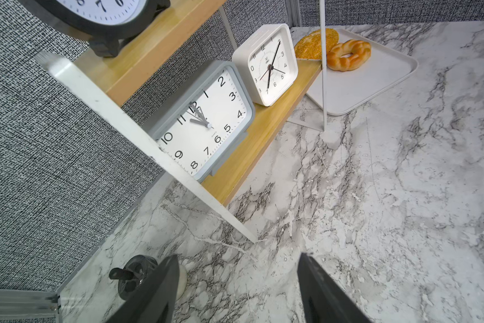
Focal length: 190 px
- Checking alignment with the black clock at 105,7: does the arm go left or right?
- Left, that's it.
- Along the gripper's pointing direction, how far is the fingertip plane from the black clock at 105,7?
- I'd say 0.128 m.
